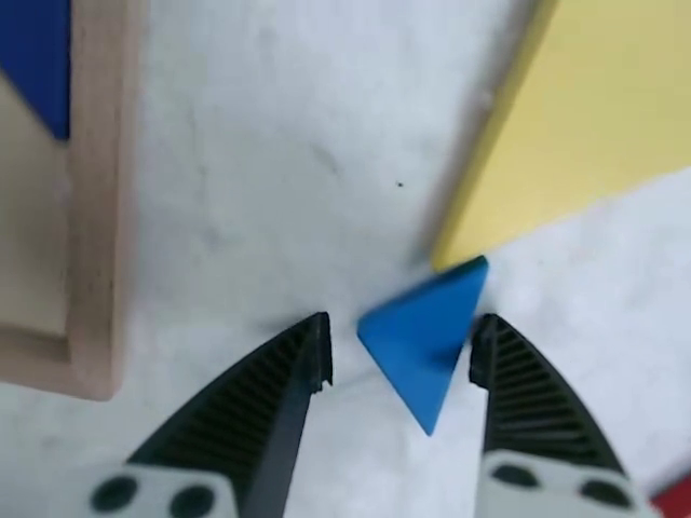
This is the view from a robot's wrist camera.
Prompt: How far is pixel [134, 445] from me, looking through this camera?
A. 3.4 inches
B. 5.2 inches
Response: B

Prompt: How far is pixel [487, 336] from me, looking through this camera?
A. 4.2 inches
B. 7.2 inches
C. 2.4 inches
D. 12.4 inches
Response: A

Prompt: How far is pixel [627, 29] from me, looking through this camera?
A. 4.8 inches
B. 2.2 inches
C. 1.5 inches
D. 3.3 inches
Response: D

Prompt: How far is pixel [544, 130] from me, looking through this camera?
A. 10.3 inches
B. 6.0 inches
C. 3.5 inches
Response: C

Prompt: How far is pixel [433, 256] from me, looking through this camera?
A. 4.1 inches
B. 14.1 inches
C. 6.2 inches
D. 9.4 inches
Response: A

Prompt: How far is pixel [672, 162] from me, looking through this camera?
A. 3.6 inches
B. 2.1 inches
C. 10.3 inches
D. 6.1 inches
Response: A

